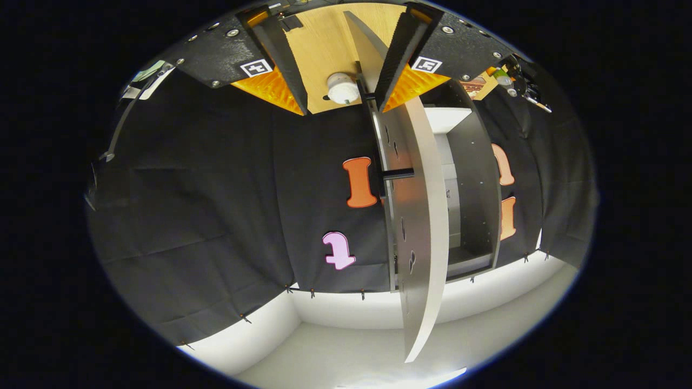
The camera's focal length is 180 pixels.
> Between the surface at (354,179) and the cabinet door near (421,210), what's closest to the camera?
the cabinet door near (421,210)
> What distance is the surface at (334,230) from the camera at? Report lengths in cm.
78.9 cm
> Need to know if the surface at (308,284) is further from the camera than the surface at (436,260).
yes
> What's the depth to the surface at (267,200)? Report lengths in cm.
84.3 cm
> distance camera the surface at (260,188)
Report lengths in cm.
81.9 cm
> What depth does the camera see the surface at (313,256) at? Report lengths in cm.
81.7 cm
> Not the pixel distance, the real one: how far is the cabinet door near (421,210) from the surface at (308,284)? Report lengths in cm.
96.0 cm
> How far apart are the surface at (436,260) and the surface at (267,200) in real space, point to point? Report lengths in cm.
87.6 cm
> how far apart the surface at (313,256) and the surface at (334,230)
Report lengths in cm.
20.7 cm
